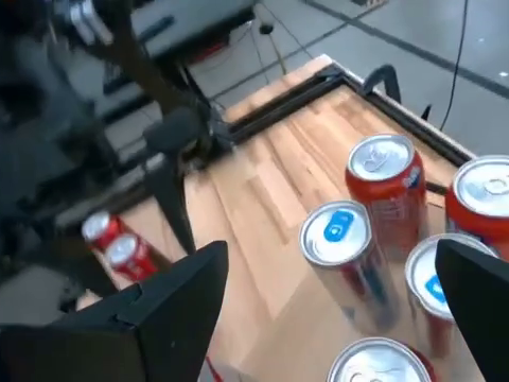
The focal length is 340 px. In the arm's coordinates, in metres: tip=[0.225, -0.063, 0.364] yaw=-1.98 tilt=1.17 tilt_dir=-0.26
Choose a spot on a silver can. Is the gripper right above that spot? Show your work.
Silver can: pixel (375, 360)
Where the gripper would land: (390, 364)
Offset right in the picture ~ -0.007 m
Offset up in the picture ~ 0.004 m
Picture right, in the arm's axes = (cos(yaw), sin(yaw)) = (cos(-1.98), sin(-1.98)) = (-0.398, -0.917)
Picture up, in the arm's axes = (-sin(yaw), cos(yaw)) = (0.917, -0.398)
Move = offset right * picture right + offset up * picture up = -0.007 * (-0.398, -0.917) + 0.004 * (0.917, -0.398) = (0.006, 0.005) m
Target = tip + move = (0.225, -0.063) + (0.006, 0.005) = (0.231, -0.058) m
Distance to move = sqrt(0.006**2 + 0.005**2) = 0.008 m
Lined up (within 0.02 m)? 0.008 < 0.02, so yes
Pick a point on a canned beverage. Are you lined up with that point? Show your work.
Canned beverage: pixel (340, 250)
Where the gripper would land: (390, 364)
Offset right in the picture ~ -0.017 m
Offset up in the picture ~ 0.067 m
Picture right, in the arm's axes = (cos(yaw), sin(yaw)) = (cos(-1.98), sin(-1.98)) = (-0.398, -0.917)
Picture up, in the arm's axes = (-sin(yaw), cos(yaw)) = (0.917, -0.398)
Move = offset right * picture right + offset up * picture up = -0.017 * (-0.398, -0.917) + 0.067 * (0.917, -0.398) = (0.068, -0.011) m
Target = tip + move = (0.225, -0.063) + (0.068, -0.011) = (0.293, -0.074) m
Distance to move = sqrt(0.068**2 + (-0.011)**2) = 0.069 m
Lined up (within 0.02 m)? 0.069 >= 0.02, so no
